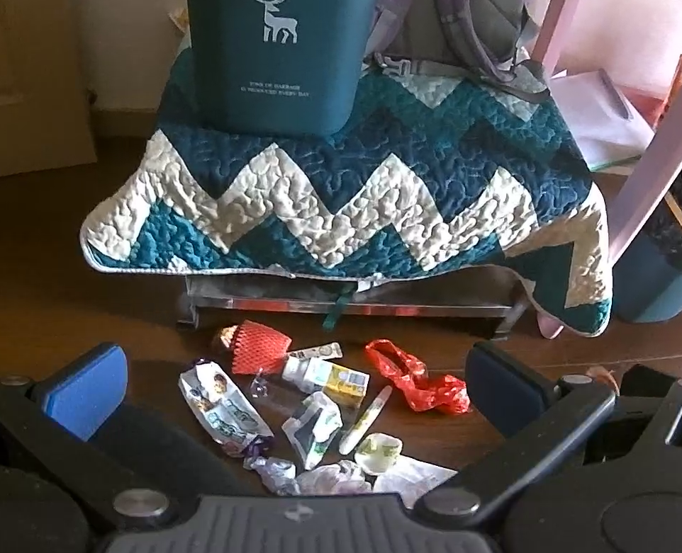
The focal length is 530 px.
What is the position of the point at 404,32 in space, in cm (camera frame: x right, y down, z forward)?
(9.6, -34.8, 70.6)

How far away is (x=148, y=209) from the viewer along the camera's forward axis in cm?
58.4

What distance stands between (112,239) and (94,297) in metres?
0.31

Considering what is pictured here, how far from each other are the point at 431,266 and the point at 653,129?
681 millimetres

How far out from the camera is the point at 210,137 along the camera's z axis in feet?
1.92

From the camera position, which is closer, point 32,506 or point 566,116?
point 32,506

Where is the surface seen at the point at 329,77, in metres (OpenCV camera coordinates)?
(-0.010, -0.209, 0.536)

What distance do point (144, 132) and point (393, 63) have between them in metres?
0.62

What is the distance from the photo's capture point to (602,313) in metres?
0.73

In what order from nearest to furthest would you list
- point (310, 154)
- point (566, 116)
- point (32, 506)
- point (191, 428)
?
point (32, 506) < point (310, 154) < point (191, 428) < point (566, 116)

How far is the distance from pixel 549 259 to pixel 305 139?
37.8 cm

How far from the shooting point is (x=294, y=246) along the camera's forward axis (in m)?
0.64

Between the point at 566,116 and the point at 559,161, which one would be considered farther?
the point at 566,116

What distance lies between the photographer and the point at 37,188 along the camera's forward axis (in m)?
0.97

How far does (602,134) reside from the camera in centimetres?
86.6

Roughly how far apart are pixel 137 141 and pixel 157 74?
0.582 ft

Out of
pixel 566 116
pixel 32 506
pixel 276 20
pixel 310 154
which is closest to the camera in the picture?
pixel 32 506

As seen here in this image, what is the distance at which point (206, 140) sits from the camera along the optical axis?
580 mm

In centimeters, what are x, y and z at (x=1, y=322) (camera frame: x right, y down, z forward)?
(-58.5, 9.5, 79.1)

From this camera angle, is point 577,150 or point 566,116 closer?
point 577,150

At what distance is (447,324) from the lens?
2.991ft

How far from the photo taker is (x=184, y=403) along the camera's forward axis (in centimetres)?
77.3

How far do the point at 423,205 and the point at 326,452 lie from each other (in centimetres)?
38.0
